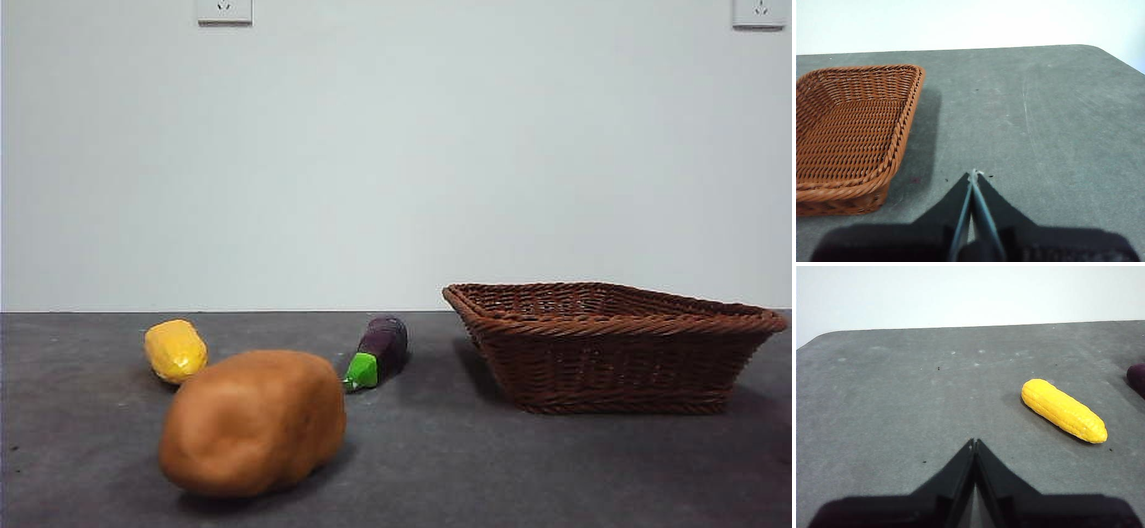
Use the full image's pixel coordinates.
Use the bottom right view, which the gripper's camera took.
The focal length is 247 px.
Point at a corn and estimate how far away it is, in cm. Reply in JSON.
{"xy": [1063, 411], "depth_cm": 30.9}
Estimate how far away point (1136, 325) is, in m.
0.713
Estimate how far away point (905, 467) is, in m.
0.277
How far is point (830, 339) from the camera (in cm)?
66.5
